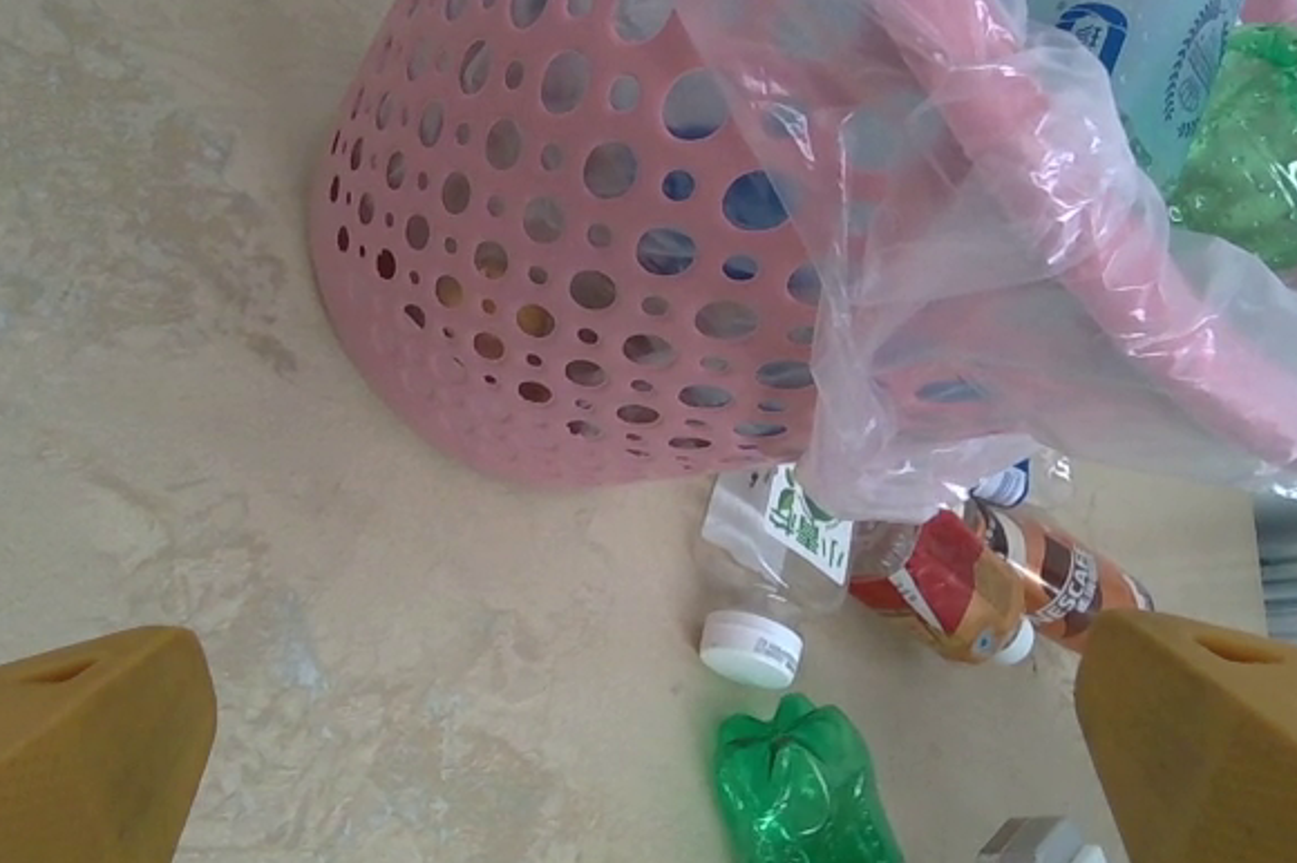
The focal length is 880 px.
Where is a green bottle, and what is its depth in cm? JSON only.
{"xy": [803, 814], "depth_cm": 34.0}
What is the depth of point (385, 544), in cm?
30.4
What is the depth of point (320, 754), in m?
0.271
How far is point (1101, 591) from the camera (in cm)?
48.1
